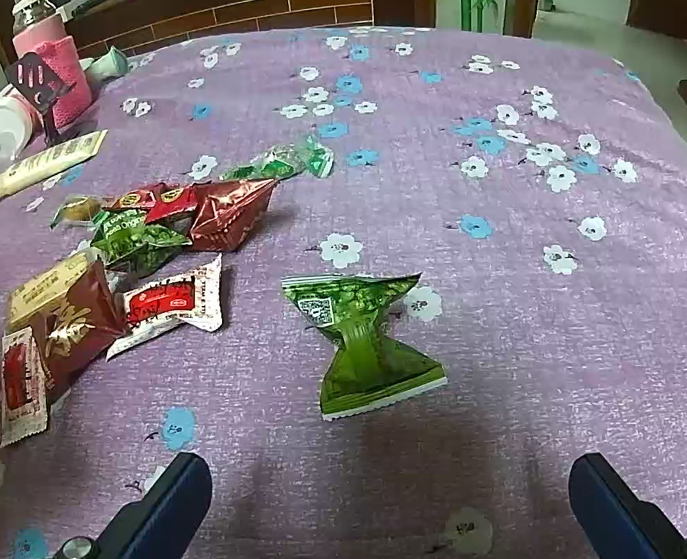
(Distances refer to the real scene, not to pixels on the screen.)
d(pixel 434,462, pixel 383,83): 32 centimetres
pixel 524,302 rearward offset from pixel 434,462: 4 centimetres
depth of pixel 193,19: 94 centimetres
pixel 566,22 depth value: 294 centimetres
